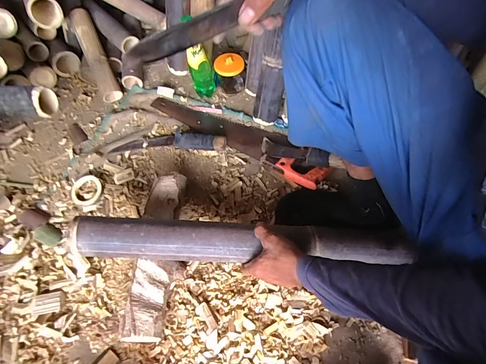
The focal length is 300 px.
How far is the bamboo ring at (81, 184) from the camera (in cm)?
69.3
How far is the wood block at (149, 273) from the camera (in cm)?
59.3
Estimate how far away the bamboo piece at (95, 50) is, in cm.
83.3
